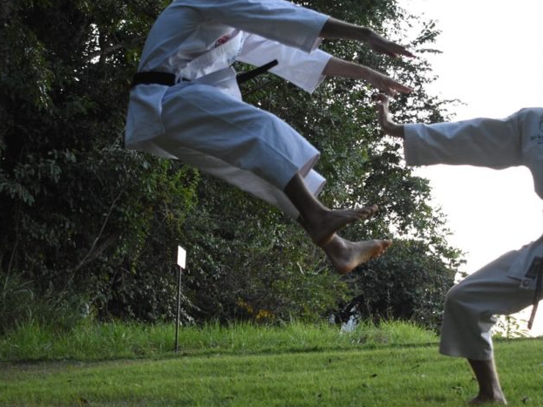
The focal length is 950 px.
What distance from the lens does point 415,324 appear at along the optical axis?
16.3 metres

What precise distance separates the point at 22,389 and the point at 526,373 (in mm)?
3718

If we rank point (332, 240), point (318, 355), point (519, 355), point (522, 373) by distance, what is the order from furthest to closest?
point (318, 355), point (519, 355), point (522, 373), point (332, 240)

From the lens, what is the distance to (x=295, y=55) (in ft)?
17.5

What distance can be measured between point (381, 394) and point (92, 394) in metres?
2.06

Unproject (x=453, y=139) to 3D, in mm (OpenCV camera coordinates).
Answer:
(950, -336, 4946)

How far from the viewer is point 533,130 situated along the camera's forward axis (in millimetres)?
4786

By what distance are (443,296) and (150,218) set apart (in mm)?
7742

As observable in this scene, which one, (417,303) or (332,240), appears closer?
(332,240)

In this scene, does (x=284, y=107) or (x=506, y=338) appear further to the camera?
(x=284, y=107)

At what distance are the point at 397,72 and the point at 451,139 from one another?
53.0 feet

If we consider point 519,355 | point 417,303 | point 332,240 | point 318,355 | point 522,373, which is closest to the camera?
point 332,240

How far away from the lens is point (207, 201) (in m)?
15.9

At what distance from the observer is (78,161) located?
13.3 m

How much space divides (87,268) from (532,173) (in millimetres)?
10451

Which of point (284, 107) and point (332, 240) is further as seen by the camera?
point (284, 107)

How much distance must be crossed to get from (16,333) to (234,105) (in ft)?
26.7

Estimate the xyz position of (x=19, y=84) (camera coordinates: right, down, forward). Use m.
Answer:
(-3.12, -1.47, 11.85)

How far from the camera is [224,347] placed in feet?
39.6

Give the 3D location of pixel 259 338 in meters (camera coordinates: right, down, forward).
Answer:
(-0.16, 1.79, 12.62)

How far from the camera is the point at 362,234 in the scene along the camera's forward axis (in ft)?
61.5

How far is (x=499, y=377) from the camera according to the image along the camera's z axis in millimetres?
6408

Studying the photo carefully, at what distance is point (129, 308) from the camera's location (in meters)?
15.2
